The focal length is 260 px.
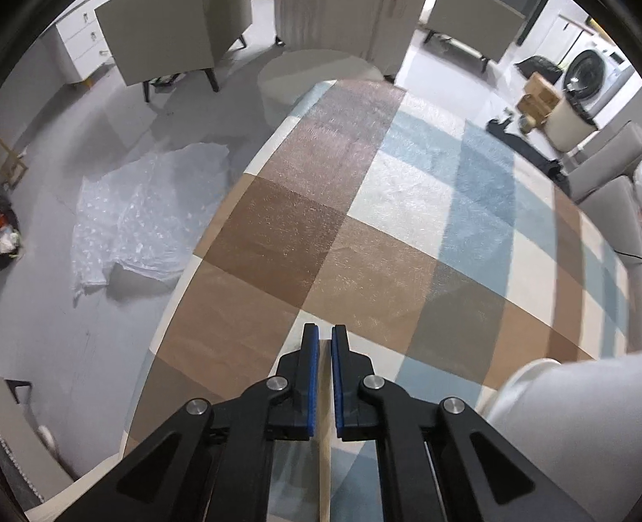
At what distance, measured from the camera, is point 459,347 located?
0.15 metres

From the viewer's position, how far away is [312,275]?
15.4 centimetres

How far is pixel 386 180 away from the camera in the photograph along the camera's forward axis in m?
0.18

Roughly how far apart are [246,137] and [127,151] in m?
0.40

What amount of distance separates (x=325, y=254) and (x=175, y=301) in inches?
3.89

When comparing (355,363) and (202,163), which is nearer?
(355,363)

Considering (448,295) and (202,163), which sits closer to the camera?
(448,295)

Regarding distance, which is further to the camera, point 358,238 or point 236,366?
point 358,238

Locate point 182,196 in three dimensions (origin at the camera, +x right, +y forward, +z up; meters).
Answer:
(-0.319, 0.523, 0.150)

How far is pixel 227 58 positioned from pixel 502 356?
3.860ft

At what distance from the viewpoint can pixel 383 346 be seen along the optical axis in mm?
144

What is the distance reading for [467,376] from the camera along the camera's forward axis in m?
0.14

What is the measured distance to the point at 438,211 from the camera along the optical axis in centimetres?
17.7

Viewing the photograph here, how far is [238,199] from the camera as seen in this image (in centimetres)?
16.5

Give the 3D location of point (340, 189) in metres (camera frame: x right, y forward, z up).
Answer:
(0.014, 0.174, 0.049)

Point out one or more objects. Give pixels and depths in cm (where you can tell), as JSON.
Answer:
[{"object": "single wooden chopstick", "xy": [324, 466], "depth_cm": 11.4}, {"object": "white utensil holder", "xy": [575, 437]}, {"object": "plaid tablecloth", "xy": [365, 244], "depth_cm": 16.3}]

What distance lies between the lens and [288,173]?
17.4cm

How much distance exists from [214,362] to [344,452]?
0.306ft
